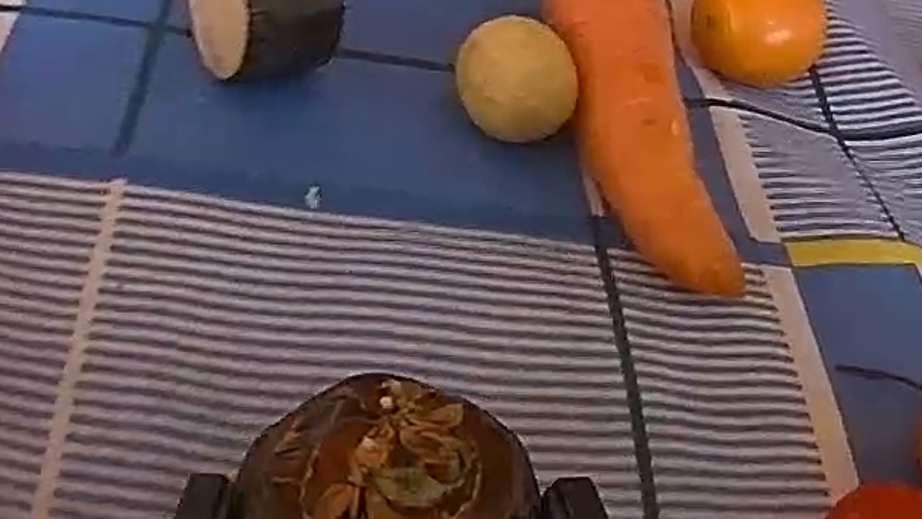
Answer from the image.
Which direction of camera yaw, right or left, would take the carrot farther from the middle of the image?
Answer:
left
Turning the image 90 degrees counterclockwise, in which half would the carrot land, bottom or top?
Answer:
top
